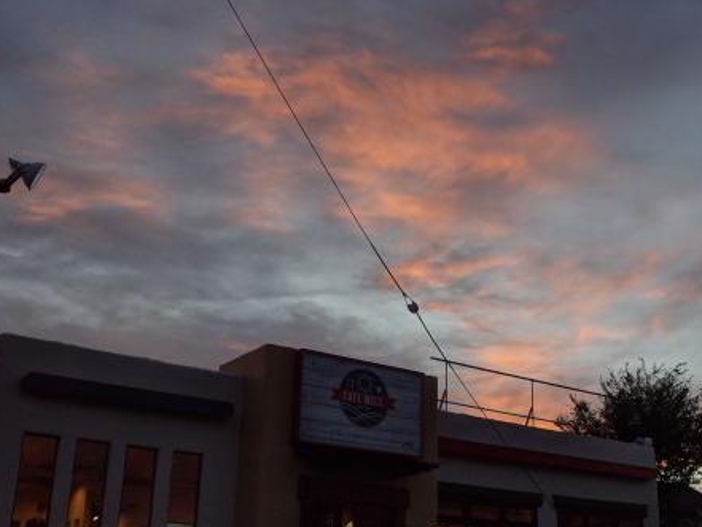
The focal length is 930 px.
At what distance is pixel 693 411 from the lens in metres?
43.3

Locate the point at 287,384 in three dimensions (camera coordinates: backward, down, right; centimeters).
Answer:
(-2037, 264, -137)

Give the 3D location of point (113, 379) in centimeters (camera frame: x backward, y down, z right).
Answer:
(-1905, 234, -471)

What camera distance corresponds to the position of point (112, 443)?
62.1 feet

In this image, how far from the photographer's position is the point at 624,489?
28.1m

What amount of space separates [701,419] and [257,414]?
30.1m

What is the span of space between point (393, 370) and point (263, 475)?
4211 mm

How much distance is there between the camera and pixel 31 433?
18.1 metres

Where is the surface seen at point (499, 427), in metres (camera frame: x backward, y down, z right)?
(-25.59, 4.59, 4.13)

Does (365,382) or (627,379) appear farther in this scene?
(627,379)

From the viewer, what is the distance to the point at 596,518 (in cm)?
2722

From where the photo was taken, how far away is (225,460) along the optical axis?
20086mm

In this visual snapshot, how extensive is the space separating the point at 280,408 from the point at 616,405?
93.2 feet

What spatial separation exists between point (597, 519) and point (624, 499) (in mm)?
1332

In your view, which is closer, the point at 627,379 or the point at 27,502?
the point at 27,502

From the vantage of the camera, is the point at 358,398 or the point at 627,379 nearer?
the point at 358,398

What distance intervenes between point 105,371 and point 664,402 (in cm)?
3211

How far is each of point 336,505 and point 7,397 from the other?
7079 millimetres

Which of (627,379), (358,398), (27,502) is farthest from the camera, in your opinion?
(627,379)

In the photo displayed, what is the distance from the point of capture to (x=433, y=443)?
875 inches

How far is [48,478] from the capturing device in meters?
18.2

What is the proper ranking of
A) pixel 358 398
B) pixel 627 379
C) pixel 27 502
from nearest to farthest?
pixel 27 502 < pixel 358 398 < pixel 627 379

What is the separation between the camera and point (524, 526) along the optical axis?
2547 cm
